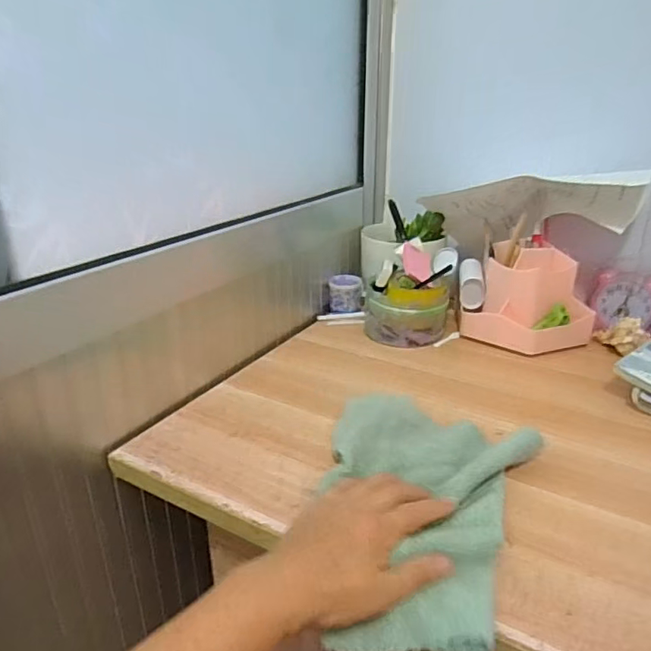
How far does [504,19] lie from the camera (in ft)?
2.80

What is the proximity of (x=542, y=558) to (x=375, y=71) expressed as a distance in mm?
714

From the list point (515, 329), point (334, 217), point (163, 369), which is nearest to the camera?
point (163, 369)

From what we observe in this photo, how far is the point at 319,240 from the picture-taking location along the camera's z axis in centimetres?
87.0

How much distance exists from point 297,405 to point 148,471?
0.17m

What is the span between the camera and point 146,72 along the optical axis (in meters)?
0.51

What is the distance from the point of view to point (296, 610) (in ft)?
1.14

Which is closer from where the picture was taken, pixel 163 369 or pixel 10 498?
pixel 10 498

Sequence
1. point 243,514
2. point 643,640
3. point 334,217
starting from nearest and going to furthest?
point 643,640 < point 243,514 < point 334,217

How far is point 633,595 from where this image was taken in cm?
37.9

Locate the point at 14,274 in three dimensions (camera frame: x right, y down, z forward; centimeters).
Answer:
(-24.7, -4.0, 44.2)

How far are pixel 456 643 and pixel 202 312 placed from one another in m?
0.41

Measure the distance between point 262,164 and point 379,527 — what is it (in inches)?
18.25

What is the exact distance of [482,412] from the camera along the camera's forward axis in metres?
0.59

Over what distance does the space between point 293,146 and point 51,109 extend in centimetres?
34.4

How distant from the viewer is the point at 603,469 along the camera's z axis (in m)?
0.51

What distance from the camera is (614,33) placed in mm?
747

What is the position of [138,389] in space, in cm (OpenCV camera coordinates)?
(-19.1, 6.6, 56.4)

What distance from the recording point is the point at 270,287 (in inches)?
28.41

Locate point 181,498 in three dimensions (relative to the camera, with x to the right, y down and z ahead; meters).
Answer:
(-0.129, 0.156, 0.494)

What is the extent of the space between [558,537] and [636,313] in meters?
0.45

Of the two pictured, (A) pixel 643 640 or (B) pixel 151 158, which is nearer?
(A) pixel 643 640

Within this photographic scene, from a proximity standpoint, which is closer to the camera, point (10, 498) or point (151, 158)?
point (10, 498)
